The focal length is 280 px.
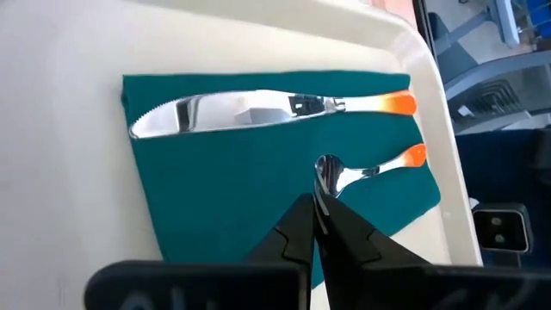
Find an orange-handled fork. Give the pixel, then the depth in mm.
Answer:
(386, 166), 219 mm

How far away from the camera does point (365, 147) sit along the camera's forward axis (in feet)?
0.694

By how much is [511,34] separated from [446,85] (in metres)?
0.237

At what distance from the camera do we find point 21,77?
98mm

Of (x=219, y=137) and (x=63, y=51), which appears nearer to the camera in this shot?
(x=63, y=51)

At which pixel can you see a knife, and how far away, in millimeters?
(250,112), 153 millimeters

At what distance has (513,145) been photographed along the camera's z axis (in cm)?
76.1

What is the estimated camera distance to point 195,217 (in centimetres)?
12.8

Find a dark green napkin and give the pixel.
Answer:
(232, 189)

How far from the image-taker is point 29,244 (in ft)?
0.304

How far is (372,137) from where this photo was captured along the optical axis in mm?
219

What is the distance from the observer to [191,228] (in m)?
0.126

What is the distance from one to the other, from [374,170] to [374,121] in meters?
0.041

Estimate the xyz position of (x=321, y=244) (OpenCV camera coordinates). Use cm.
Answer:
(1.3, 2.7, 8.6)

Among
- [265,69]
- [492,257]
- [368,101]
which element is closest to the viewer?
[265,69]

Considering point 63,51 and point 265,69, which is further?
point 265,69

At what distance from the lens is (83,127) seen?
0.108m

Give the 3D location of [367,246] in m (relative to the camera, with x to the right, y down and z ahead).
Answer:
(0.020, 0.020, 0.063)

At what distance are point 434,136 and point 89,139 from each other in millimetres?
285

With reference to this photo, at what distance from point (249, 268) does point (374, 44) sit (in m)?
0.256
